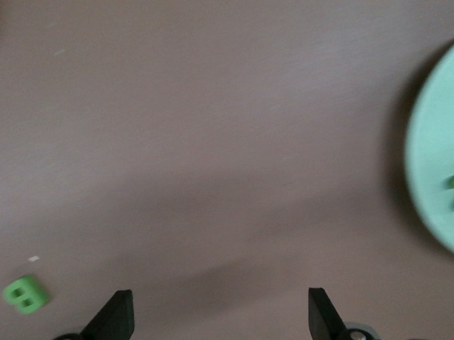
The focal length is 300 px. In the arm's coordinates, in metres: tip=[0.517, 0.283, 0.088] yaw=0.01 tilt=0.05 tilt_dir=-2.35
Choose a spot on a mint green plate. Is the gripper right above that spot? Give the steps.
Mint green plate: pixel (446, 131)
Spot straight below the gripper: (230, 239)
Error right in the picture ~ 0.174 m
Error up in the picture ~ 0.089 m
Picture right, in the arm's axes = (cos(yaw), sin(yaw)) = (cos(0.01), sin(0.01)) = (1.000, 0.010)
Picture up, in the arm's axes = (-sin(yaw), cos(yaw)) = (-0.010, 1.000)
Move = error right * picture right + error up * picture up = 0.174 * (1.000, 0.010) + 0.089 * (-0.010, 1.000) = (0.173, 0.091) m
New position = tip + move = (0.517, 0.283) + (0.173, 0.091) = (0.690, 0.374) m
Distance to move = sqrt(0.173**2 + 0.091**2) = 0.195 m
Lined up (within 0.02 m)? 0.195 >= 0.02, so no
